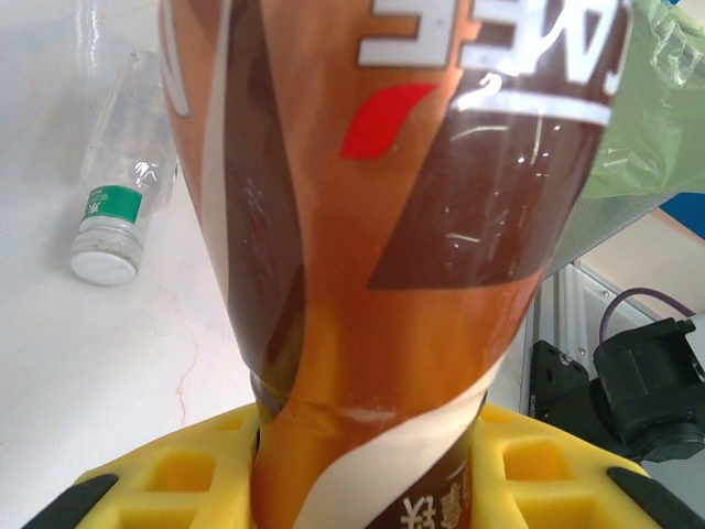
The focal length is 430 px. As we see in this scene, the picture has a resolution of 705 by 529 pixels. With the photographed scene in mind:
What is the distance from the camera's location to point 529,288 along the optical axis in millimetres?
62

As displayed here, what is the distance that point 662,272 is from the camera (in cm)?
61.3

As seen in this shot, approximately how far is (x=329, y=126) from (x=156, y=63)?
0.382 meters

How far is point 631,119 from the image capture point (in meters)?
0.276

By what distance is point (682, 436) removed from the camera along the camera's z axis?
29.0 cm

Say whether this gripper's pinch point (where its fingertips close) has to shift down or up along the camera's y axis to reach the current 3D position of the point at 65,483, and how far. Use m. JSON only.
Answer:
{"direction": "down", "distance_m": 0.080}

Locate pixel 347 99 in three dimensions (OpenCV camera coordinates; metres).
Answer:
(-0.001, -0.018, 0.048)

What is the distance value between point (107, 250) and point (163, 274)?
59 millimetres

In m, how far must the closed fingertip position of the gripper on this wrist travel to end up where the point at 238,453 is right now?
0.032

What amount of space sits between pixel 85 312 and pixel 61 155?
5.70 inches

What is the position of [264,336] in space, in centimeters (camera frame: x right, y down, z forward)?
(-1.3, 1.0, 6.1)

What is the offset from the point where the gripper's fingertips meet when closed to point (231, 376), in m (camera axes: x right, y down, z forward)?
(-0.086, 0.043, 0.206)

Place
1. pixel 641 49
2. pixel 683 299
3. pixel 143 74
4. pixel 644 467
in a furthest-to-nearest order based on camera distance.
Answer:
1. pixel 683 299
2. pixel 644 467
3. pixel 143 74
4. pixel 641 49

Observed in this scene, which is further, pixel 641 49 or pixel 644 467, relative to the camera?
pixel 644 467

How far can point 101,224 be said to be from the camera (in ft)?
0.894

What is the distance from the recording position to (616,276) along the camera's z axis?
0.638 meters

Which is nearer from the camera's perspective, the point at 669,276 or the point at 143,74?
the point at 143,74

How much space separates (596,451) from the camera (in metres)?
0.067

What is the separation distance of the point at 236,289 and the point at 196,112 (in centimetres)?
2.5

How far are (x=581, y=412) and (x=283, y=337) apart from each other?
385 mm

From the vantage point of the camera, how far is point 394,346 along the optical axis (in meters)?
0.056

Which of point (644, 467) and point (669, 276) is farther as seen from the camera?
point (669, 276)

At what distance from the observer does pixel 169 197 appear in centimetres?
36.5

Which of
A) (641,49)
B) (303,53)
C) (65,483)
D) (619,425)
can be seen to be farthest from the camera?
(619,425)

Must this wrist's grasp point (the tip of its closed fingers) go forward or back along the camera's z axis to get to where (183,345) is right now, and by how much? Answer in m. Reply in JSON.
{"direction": "forward", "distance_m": 0.203}

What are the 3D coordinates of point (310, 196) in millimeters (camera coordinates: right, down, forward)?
(-5, -8, 52)

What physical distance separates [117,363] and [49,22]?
372 mm
